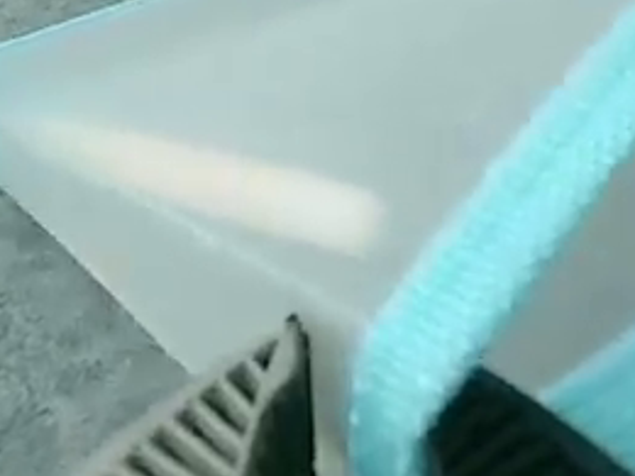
Give me the direct distance from the surface at (565, 438) to the surface at (484, 318). Give it in cm.
~1.4 cm.
What distance separates the surface at (409, 325) from the surface at (482, 342) in cm?
~0.8 cm.
For this image, determine the depth of the surface at (409, 325). Give it in cm.
~11.0 cm.
how far the surface at (15, 386) from the surface at (277, 403)
Give it in cm.
~11.9 cm.
depth from camera for the surface at (277, 403)
Give it in cm.
~10.9 cm.
For my depth test, please say which of the surface at (15, 386) and the surface at (565, 438) is the farther object.
The surface at (15, 386).
What's the distance from my viewpoint to the surface at (484, 318) in cm?
~10.6 cm.
